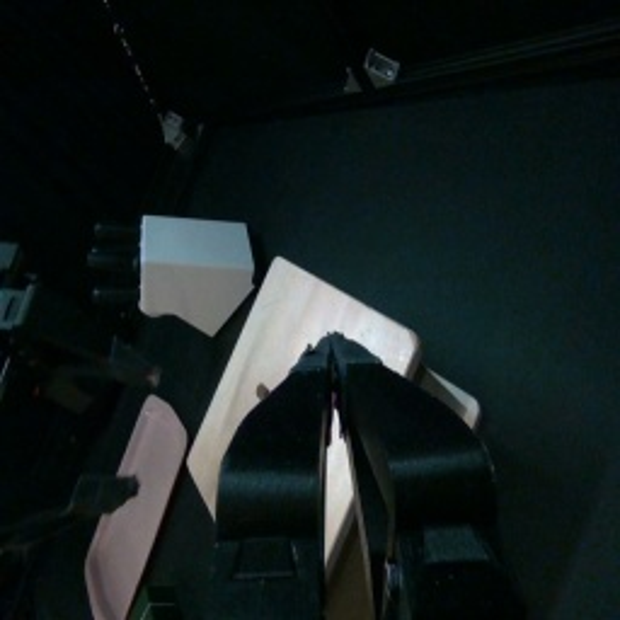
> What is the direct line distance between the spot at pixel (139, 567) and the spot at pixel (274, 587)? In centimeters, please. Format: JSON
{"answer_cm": 48.6}
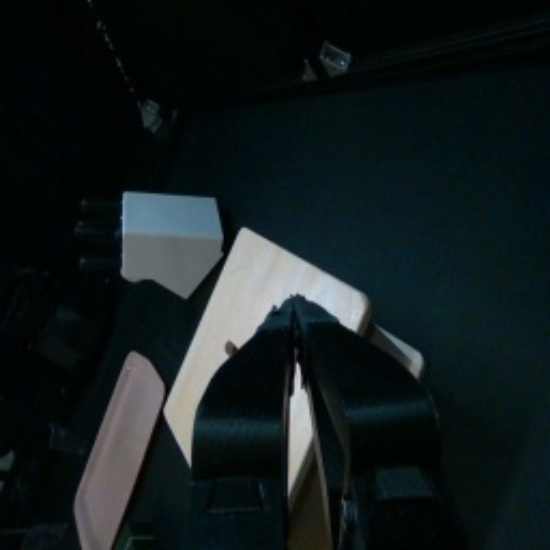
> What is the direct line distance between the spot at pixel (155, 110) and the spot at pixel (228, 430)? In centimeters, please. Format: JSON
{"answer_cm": 86.3}
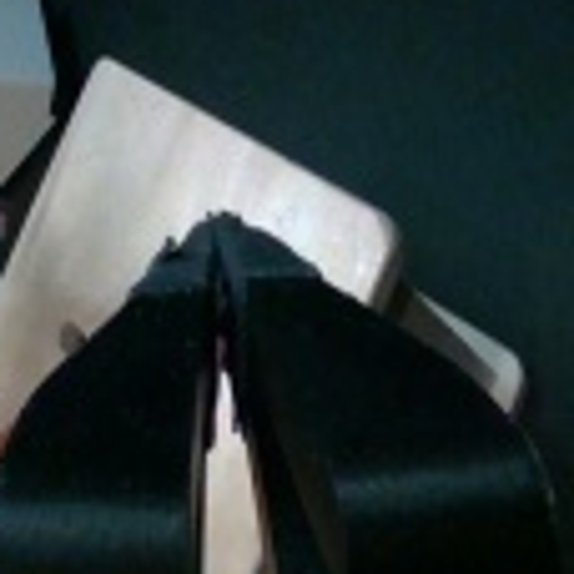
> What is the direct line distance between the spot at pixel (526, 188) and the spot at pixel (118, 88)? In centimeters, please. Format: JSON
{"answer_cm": 15.4}
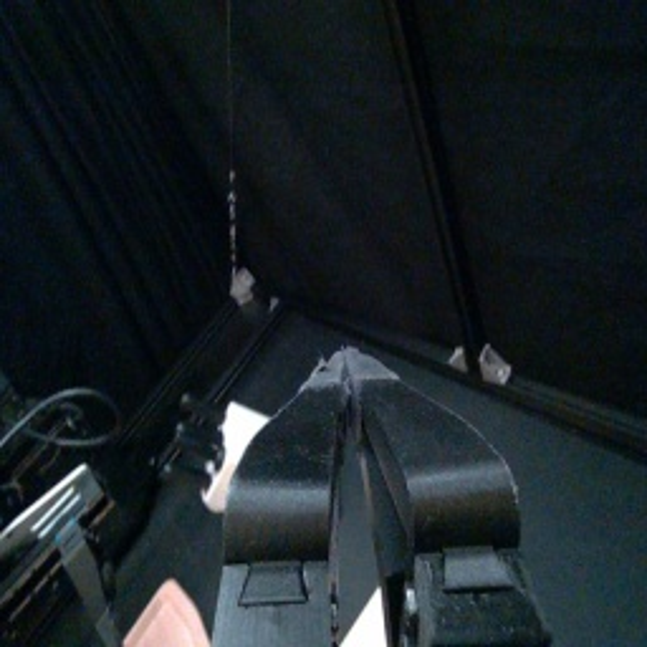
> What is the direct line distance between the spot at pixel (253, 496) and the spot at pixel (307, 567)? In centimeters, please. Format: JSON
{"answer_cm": 1.3}
